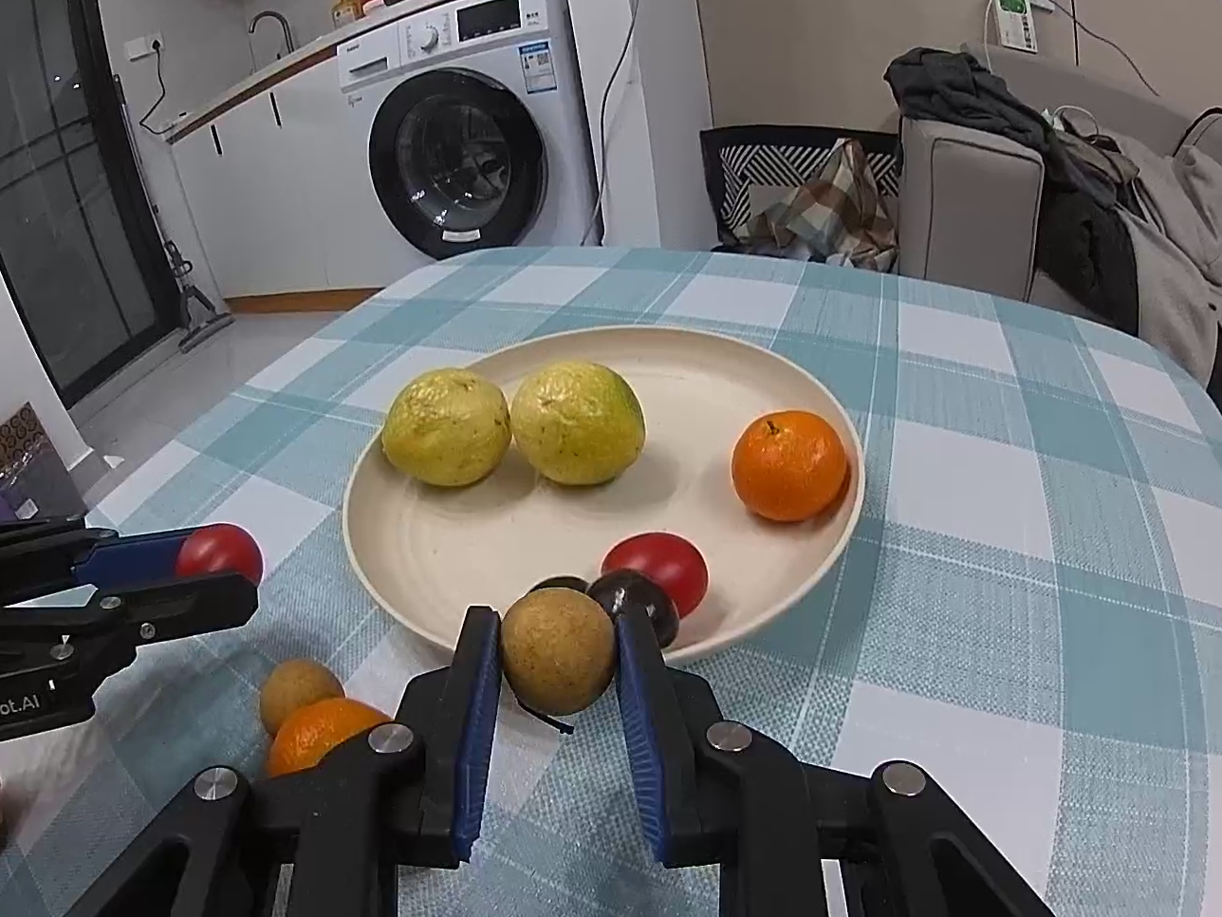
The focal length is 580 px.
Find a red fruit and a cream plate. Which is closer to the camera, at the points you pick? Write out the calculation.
Red fruit: pixel (661, 556), depth ≈ 16.4 cm
Cream plate: pixel (430, 552), depth ≈ 21.9 cm
Depths: 16.4 < 21.9
Closer to the camera: red fruit
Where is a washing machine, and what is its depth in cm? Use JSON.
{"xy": [461, 93], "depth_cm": 97.9}
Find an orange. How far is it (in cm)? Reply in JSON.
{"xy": [788, 458], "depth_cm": 18.1}
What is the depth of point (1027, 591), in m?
0.155
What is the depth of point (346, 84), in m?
1.073
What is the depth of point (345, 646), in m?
0.193
